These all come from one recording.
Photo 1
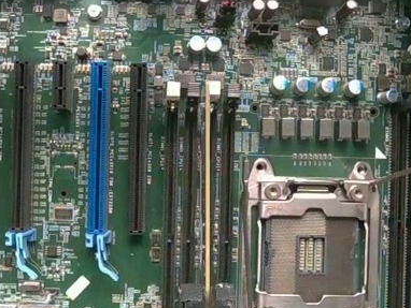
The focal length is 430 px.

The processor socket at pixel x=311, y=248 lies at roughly 235 mm from the camera.
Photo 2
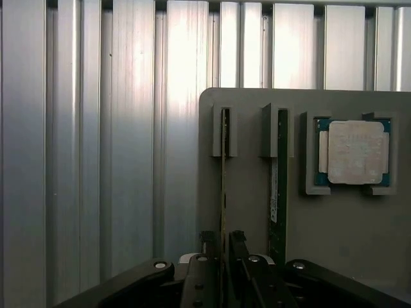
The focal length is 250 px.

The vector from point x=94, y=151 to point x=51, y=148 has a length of 33 mm.
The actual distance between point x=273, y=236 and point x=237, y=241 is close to 54 mm.
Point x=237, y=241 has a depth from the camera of 130 mm.
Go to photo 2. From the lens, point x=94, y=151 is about 186 mm away.
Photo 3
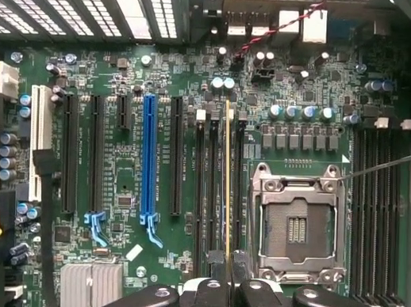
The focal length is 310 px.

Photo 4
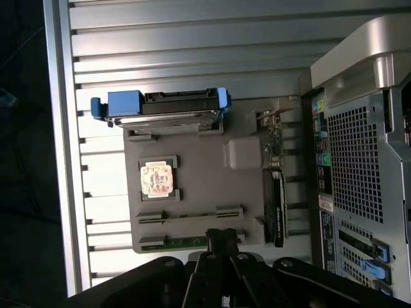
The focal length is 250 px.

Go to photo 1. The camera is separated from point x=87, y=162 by 227 mm.
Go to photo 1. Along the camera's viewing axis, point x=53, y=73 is 218 mm out.
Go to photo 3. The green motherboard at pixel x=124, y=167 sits 243 mm from the camera.
